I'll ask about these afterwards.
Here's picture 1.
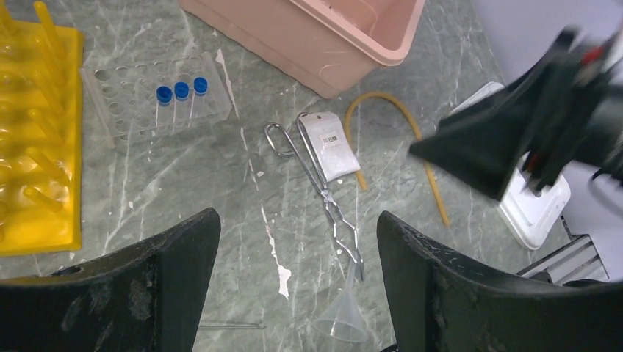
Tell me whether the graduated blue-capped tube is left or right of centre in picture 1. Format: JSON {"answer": "left"}
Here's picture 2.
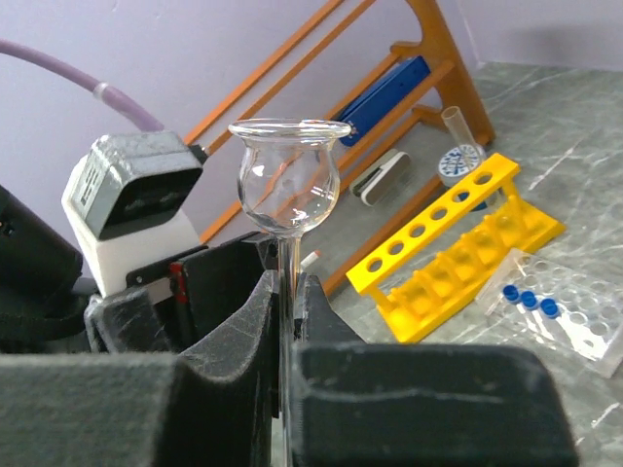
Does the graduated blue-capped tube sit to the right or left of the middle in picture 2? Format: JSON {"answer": "right"}
